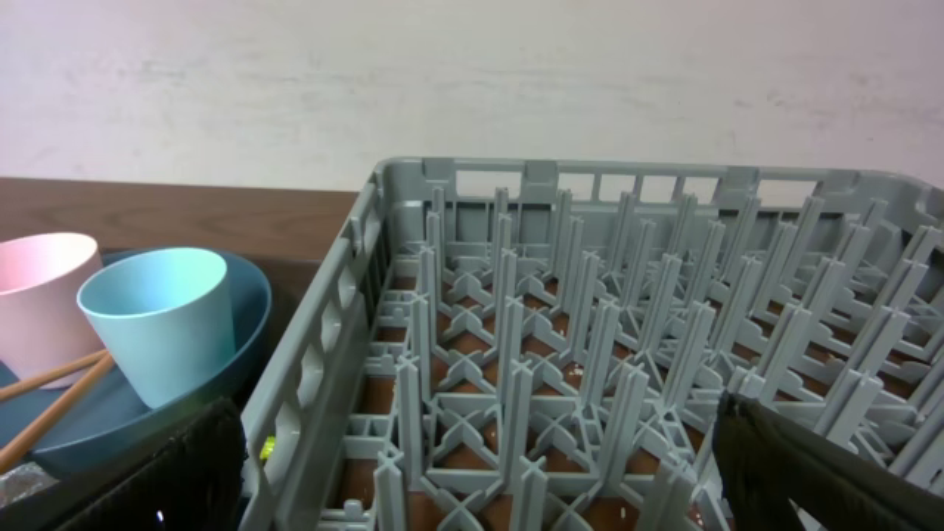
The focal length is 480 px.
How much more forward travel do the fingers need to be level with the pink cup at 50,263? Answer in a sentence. Along where the gripper points, the separation between its tips and the pink cup is 20.8 cm.
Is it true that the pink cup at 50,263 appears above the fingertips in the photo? Yes.
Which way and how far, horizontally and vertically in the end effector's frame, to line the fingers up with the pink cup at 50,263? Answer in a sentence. Aligning the claw with the pink cup at 50,263 in the tool frame takes 27.4 cm left and 5.7 cm down.
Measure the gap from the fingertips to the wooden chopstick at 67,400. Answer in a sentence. The wooden chopstick at 67,400 is located 27.3 cm from the end effector's fingertips.
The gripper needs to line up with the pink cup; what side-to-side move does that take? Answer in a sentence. The lateral offset of the pink cup from the gripper fingertips is 27.4 cm left.
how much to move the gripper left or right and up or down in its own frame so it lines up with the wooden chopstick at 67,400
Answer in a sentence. The alignment correction needed for the wooden chopstick at 67,400 in the gripper frame is 21.8 cm left and 10.3 cm down.
